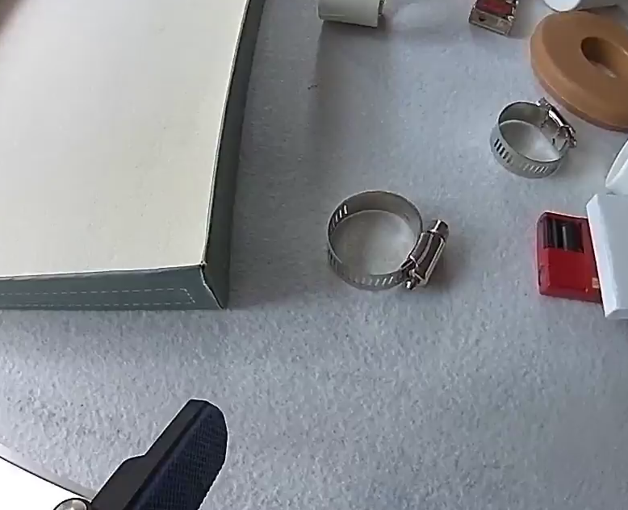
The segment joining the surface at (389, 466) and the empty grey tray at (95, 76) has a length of twenty-two centimetres.
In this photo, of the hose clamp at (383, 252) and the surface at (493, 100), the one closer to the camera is the hose clamp at (383, 252).
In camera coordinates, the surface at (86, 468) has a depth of fifteen centimetres.
